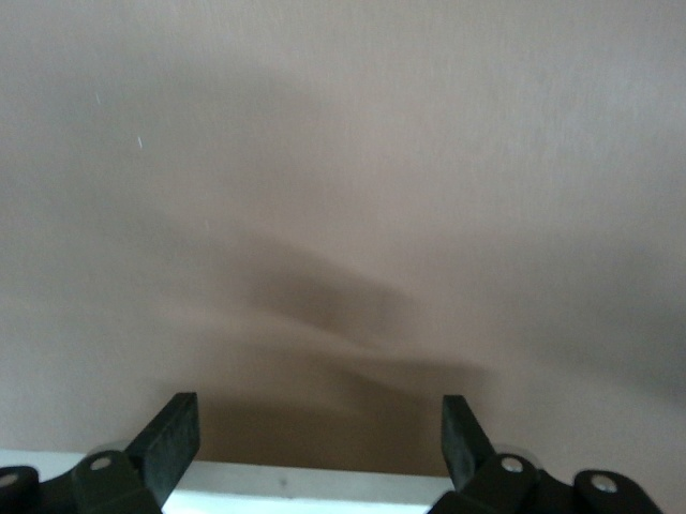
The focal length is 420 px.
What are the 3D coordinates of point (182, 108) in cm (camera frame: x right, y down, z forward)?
(-7.3, -6.8, 18.4)

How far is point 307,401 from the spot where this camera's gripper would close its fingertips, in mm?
70

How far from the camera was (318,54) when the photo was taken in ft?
0.57

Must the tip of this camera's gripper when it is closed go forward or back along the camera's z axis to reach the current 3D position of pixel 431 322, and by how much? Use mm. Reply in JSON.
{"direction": "forward", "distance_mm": 46}

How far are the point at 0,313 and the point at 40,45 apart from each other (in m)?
0.14

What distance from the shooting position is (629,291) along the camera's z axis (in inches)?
7.81

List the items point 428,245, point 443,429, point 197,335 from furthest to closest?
point 197,335 > point 428,245 > point 443,429

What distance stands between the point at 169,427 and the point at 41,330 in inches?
5.89

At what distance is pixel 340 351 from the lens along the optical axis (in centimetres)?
21.9

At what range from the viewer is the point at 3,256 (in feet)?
0.70

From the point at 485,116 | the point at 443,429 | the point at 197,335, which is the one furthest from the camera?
the point at 197,335

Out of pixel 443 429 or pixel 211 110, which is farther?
pixel 211 110

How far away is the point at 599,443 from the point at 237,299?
0.701ft

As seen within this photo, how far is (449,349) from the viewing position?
21.5 centimetres

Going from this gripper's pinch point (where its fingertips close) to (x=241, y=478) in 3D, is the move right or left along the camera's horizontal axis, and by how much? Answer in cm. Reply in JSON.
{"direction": "left", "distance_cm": 2.8}

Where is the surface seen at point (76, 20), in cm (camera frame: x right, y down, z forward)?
(-11.4, -10.2, 17.5)

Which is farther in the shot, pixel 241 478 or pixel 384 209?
pixel 384 209

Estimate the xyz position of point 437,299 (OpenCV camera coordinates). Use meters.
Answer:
(0.045, 0.019, 0.206)

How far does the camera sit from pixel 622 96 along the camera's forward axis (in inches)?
6.71

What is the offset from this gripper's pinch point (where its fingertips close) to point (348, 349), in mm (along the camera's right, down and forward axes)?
(12, -16, 54)

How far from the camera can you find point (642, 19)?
16.1 centimetres

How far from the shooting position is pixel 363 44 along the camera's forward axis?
0.559 ft

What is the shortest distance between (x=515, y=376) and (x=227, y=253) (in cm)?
16.1

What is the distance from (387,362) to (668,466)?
0.17m

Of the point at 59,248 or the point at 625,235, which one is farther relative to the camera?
the point at 59,248

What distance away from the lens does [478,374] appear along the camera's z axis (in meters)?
0.22

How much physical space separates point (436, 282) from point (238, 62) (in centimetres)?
13.4
